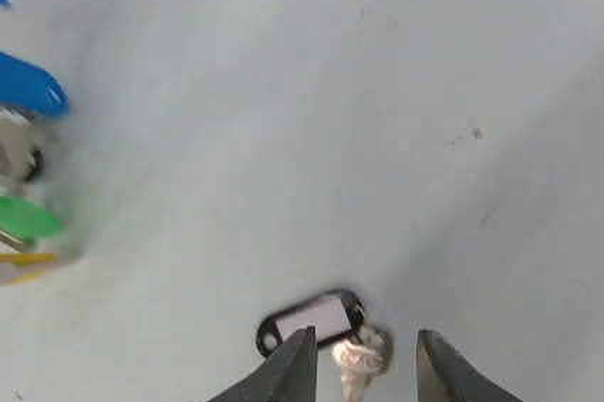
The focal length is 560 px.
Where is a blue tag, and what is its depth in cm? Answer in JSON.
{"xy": [4, 80], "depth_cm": 21.2}
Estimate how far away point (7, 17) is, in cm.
25.7
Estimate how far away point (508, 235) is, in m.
0.237
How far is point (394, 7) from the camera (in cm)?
24.2
